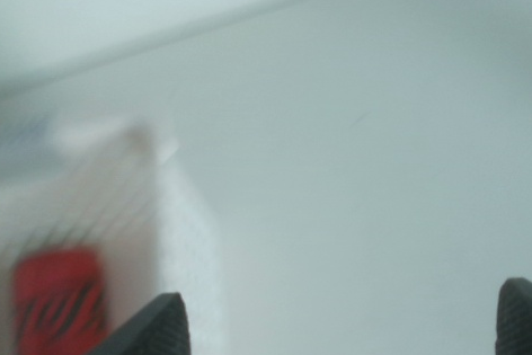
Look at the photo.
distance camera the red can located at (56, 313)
~34.0 centimeters
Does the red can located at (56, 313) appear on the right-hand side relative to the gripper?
no
